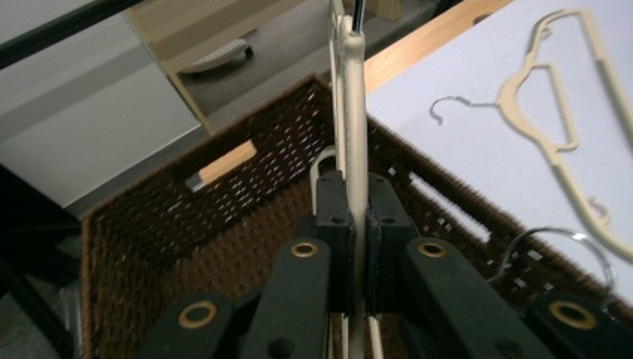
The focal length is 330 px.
**Question:** Which is the closer of the two, the spot at pixel (x=297, y=329) or the spot at pixel (x=536, y=17)? Answer in a sentence.
**Answer:** For the spot at pixel (x=297, y=329) versus the spot at pixel (x=536, y=17), closer to the camera is the spot at pixel (x=297, y=329).

**Question:** What's the distance to the spot at pixel (x=69, y=97) from the camera position? [inches] Roughly is fine. Answer in a sentence.
**Answer:** The camera is separated from the spot at pixel (x=69, y=97) by 45 inches.

**Question:** Which one is farther, camera-wise: the spot at pixel (x=471, y=144) or the spot at pixel (x=138, y=172)? Answer in a sentence.
**Answer:** Between the spot at pixel (x=471, y=144) and the spot at pixel (x=138, y=172), the more distant from the lens is the spot at pixel (x=138, y=172).

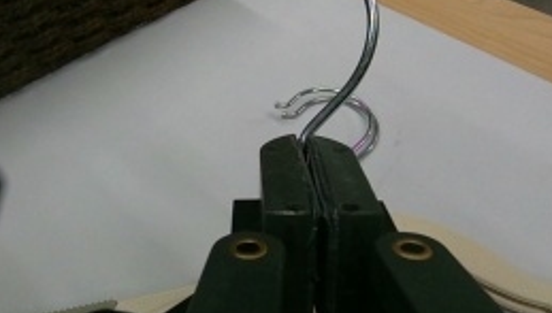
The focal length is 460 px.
**Question:** Which is the closer of the two, the spot at pixel (x=186, y=186) or the spot at pixel (x=476, y=79)? Answer in a sentence.
**Answer:** For the spot at pixel (x=186, y=186) versus the spot at pixel (x=476, y=79), closer to the camera is the spot at pixel (x=186, y=186).

**Question:** What's the distance to the spot at pixel (x=124, y=269) from the camera position? [inches] Roughly is fine. Answer in a sentence.
**Answer:** The camera is separated from the spot at pixel (x=124, y=269) by 8 inches.

**Question:** Which one is farther, camera-wise: the spot at pixel (x=45, y=41) or the spot at pixel (x=43, y=199)? Answer in a sentence.
**Answer:** Between the spot at pixel (x=45, y=41) and the spot at pixel (x=43, y=199), the more distant from the lens is the spot at pixel (x=45, y=41).

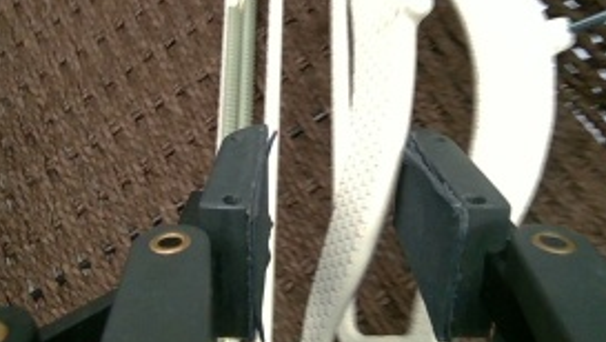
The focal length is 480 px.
**Question:** Which is the closer of the two, the spot at pixel (x=469, y=129) or the spot at pixel (x=238, y=287)? Answer in a sentence.
**Answer:** For the spot at pixel (x=469, y=129) versus the spot at pixel (x=238, y=287), closer to the camera is the spot at pixel (x=238, y=287).

**Question:** What's the distance to the spot at pixel (x=387, y=252) from the camera position? [inches] Roughly is fine. Answer in a sentence.
**Answer:** The camera is separated from the spot at pixel (x=387, y=252) by 8 inches.

**Question:** Which one is farther, camera-wise: the spot at pixel (x=152, y=338) or the spot at pixel (x=101, y=123)? Answer in a sentence.
**Answer:** Between the spot at pixel (x=152, y=338) and the spot at pixel (x=101, y=123), the more distant from the lens is the spot at pixel (x=101, y=123).

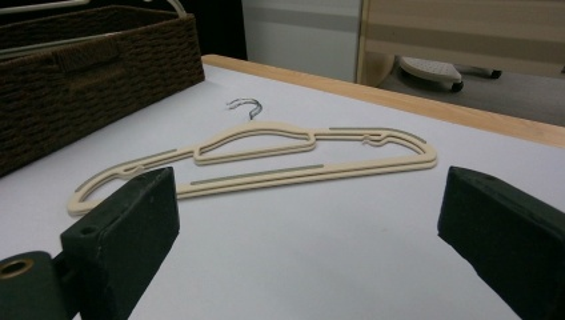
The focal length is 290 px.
**Question:** Which is the closer of the two, the spot at pixel (x=284, y=282) or the spot at pixel (x=105, y=260)? Answer in a sentence.
**Answer:** For the spot at pixel (x=284, y=282) versus the spot at pixel (x=105, y=260), closer to the camera is the spot at pixel (x=105, y=260).

**Question:** What's the distance to the spot at pixel (x=307, y=139) from the camera position? [inches] Roughly is fine. Answer in a sentence.
**Answer:** The camera is separated from the spot at pixel (x=307, y=139) by 15 inches.

**Question:** Which one is farther, camera-wise: the spot at pixel (x=163, y=107) or the spot at pixel (x=109, y=179)? Answer in a sentence.
**Answer:** Between the spot at pixel (x=163, y=107) and the spot at pixel (x=109, y=179), the more distant from the lens is the spot at pixel (x=163, y=107).

